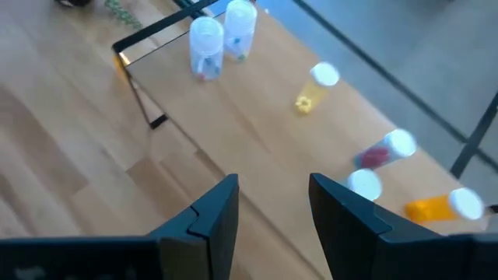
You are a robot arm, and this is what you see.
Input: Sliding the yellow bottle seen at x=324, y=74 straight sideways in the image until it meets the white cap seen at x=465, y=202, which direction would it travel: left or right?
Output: right
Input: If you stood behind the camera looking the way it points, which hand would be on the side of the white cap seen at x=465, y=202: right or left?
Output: right
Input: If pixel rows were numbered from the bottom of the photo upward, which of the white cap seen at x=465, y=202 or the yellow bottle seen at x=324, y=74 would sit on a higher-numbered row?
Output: the yellow bottle
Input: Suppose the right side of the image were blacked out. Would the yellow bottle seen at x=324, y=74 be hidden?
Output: yes
